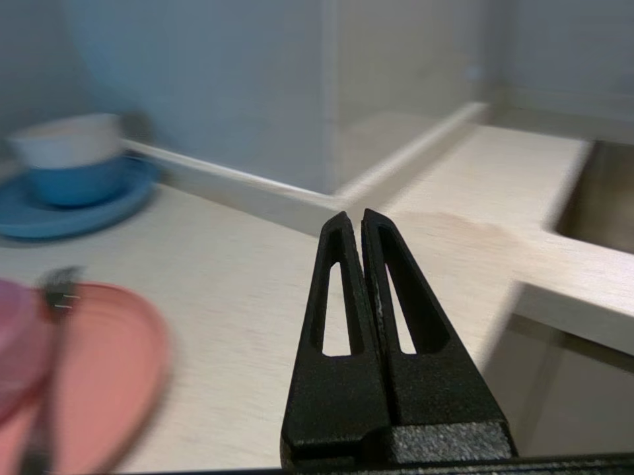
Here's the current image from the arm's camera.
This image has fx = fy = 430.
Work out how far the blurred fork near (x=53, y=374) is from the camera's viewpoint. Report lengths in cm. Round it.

31 centimetres

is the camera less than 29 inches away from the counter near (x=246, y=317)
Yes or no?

yes

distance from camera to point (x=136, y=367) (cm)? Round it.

32 centimetres

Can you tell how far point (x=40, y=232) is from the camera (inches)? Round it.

19 inches

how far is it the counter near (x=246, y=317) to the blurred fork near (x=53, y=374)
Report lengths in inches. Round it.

6 inches

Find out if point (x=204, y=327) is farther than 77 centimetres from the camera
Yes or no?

no

